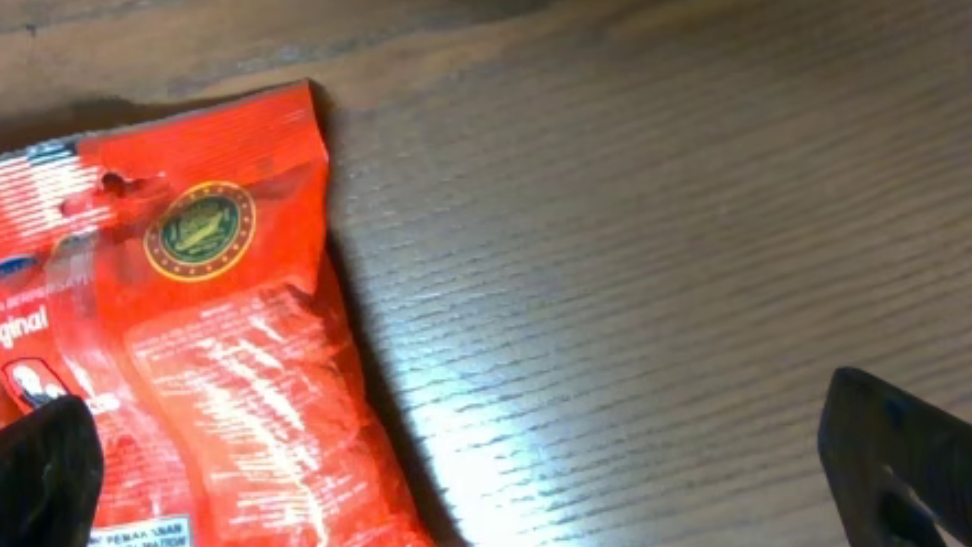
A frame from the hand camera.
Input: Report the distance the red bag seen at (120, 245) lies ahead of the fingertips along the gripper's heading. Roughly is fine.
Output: 0.09 m
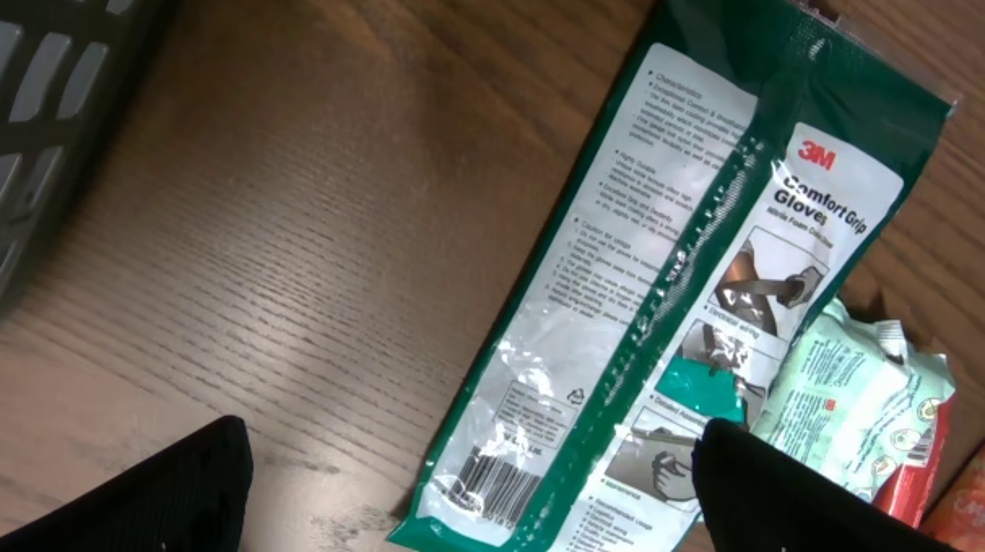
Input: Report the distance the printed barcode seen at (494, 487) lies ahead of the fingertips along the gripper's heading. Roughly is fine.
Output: 0.11 m
